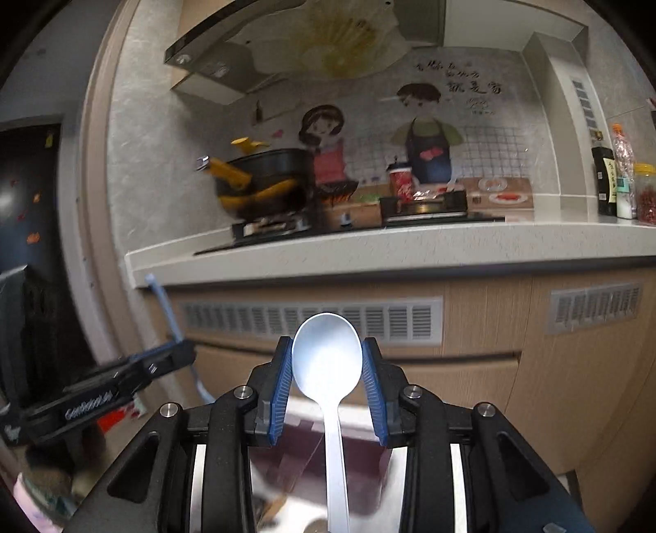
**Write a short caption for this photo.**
Robot gripper holding a spoon in a kitchen

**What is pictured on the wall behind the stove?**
Two cartoon people

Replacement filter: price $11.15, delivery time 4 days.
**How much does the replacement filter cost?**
$11.15

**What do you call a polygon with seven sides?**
A heptagon

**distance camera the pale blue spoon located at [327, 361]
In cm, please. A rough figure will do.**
approximately 12cm

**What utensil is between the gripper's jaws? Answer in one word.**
Spoon

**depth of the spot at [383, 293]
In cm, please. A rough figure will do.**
approximately 38cm

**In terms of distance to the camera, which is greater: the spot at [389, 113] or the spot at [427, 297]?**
the spot at [389, 113]

